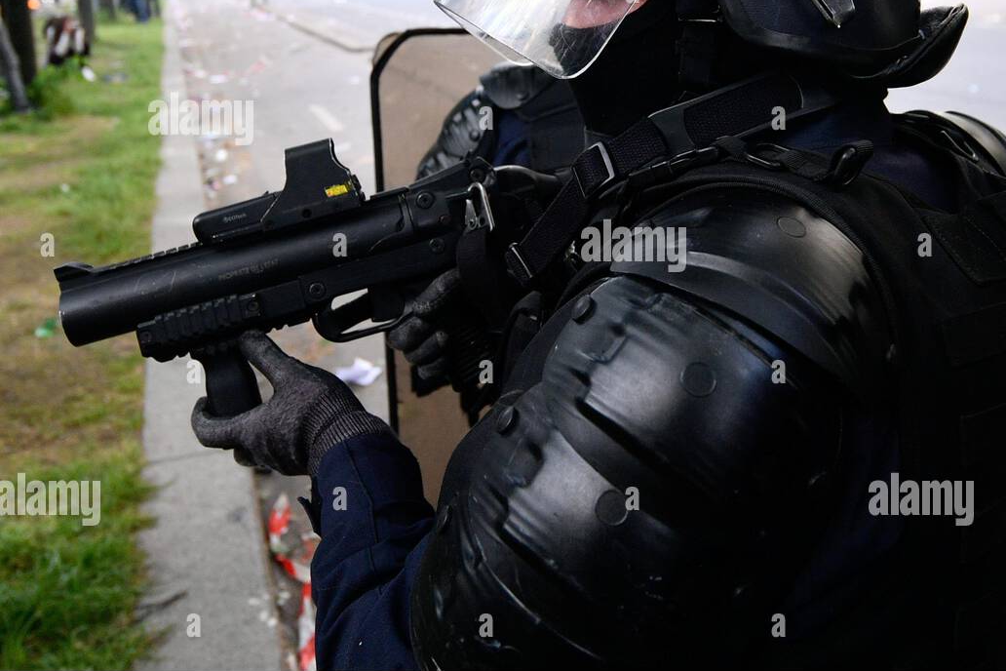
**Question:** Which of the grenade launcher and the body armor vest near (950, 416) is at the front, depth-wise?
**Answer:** The body armor vest.

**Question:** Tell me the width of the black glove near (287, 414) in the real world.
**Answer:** 13cm.

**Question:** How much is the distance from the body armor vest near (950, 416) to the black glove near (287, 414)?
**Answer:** 63cm.

